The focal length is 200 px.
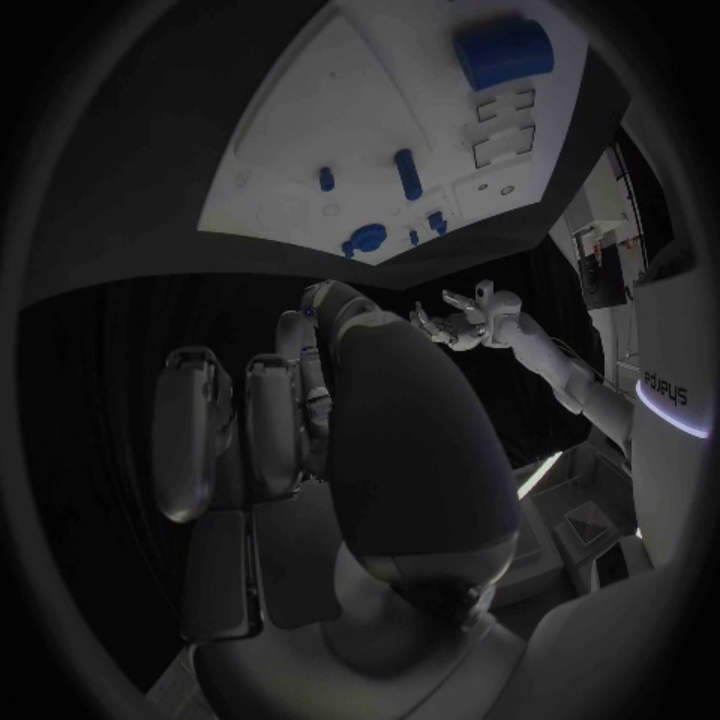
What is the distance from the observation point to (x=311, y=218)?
0.773 ft

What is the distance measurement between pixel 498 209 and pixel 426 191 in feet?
0.580

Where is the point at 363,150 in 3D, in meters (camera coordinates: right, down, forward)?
(0.007, -0.143, 0.136)

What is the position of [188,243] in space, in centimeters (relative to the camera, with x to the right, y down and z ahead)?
(-20.8, -11.6, 18.4)

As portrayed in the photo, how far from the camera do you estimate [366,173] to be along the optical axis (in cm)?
16.4

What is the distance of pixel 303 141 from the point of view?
114mm

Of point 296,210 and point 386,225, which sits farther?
point 386,225

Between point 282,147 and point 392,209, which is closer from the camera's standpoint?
point 282,147

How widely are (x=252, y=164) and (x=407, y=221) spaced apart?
0.248m

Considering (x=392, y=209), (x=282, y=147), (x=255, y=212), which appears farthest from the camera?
(x=392, y=209)

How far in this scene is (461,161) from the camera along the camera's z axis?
0.169 metres

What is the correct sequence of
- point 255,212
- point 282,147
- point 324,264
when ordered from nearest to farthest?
1. point 282,147
2. point 255,212
3. point 324,264

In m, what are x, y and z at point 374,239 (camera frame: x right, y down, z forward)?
(0.031, -0.156, 0.303)

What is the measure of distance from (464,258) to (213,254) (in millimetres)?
670

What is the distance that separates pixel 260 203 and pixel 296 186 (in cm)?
4.2

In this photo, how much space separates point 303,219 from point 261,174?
0.093 meters

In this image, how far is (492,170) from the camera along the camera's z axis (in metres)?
0.173

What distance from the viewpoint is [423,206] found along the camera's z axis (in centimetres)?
25.0

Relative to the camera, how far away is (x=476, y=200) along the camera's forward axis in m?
0.240

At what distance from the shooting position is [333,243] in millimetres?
322

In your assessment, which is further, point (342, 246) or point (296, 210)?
point (342, 246)

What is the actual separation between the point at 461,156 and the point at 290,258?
0.956 feet

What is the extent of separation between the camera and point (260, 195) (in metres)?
0.167
